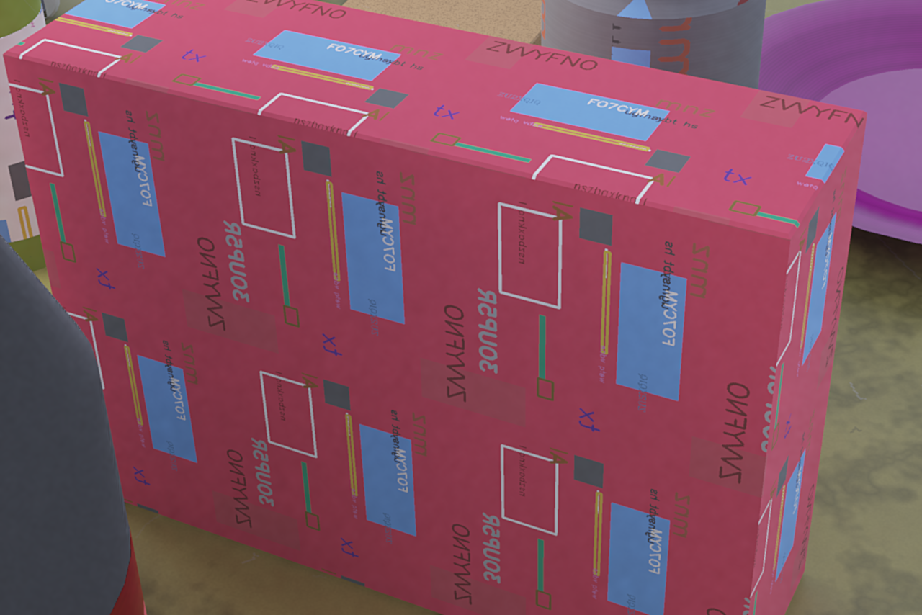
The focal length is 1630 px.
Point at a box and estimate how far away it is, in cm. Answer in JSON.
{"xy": [446, 299], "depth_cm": 40.4}
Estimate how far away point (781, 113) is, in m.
0.392
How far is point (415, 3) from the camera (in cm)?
73.7
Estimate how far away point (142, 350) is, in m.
0.469
